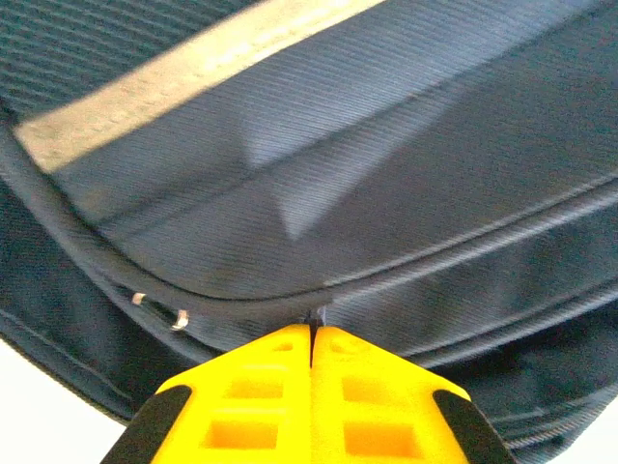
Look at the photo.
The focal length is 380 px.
<question>Can you tell how far point (196, 187) is from the camera? In cm, please. Just the number.</question>
<answer>8.9</answer>
<question>What is the true 3D distance from the backpack at (386, 145) to point (130, 169)? In cm, please. Just the number.</question>
<answer>6.0</answer>
<question>Depth estimate for point (410, 335), please. In cm, please. Just the number.</question>
<answer>10.9</answer>
<question>From this vantage point, how far off is the backpack at (386, 145)? In cm, please. Just the number.</question>
<answer>9.1</answer>
<question>From this vantage point, how far off is point (130, 169)? In cm, please. Just the number.</question>
<answer>8.6</answer>
<question>Is point (340, 158) at less than 20 centimetres from the camera?</question>
<answer>yep</answer>
<question>Distance of point (233, 223) from the lens? In cm, please. Just the number.</question>
<answer>9.1</answer>
<question>Work out how far point (239, 261) is from the camera's viewpoint. In cm, please. Just the number.</question>
<answer>9.4</answer>
